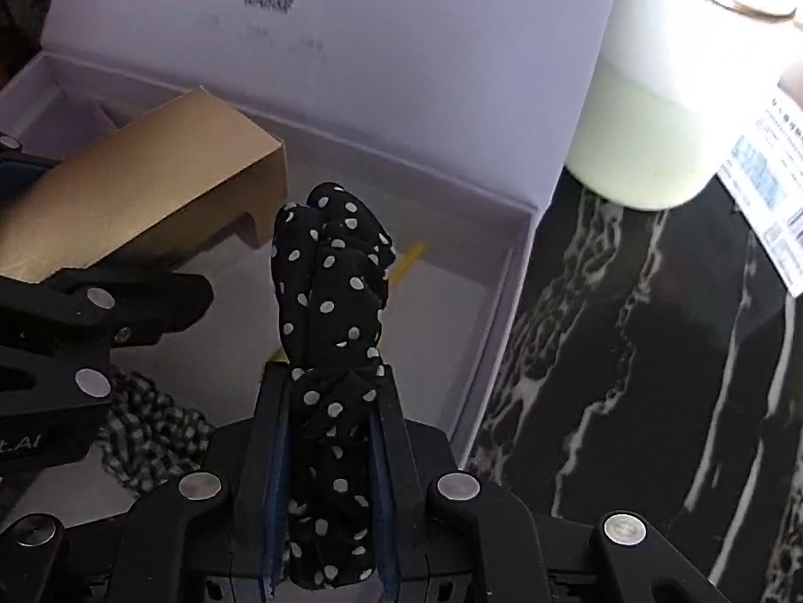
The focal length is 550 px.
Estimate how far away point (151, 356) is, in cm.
19.8
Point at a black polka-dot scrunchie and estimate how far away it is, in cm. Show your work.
Position in the image: (331, 261)
Edge pixels: (290, 386), (392, 386)
Apparent size = 392 - 290 = 102 px
Actual size: about 2.1 cm
Depth = focal length * actual size / apparent size = 550 * 2.1 / 102 = 11.3 cm
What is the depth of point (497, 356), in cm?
14.0
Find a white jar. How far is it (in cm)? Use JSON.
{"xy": [701, 37], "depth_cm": 14.6}
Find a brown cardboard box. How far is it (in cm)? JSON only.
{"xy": [189, 173], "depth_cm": 14.3}
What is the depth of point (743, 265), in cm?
21.5
